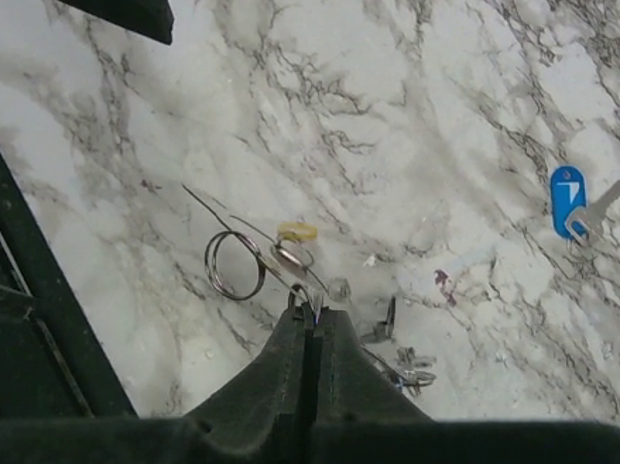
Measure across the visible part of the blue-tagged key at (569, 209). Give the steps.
Actual span ≈ 4.9 cm
Edges: (565, 165), (572, 238)
Span in the image = √((572 − 565)² + (238 − 165)²) = 73 px
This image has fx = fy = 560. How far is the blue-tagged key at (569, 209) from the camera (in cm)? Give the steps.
Depth = focal length × actual span / span in the image = 560 × 4.9 / 73 = 37.6 cm
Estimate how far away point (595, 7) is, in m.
0.383
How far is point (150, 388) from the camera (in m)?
0.346
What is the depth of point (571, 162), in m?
0.367
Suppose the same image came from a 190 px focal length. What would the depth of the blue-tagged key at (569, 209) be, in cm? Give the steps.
Depth = focal length × actual span / span in the image = 190 × 4.9 / 73 = 12.8 cm
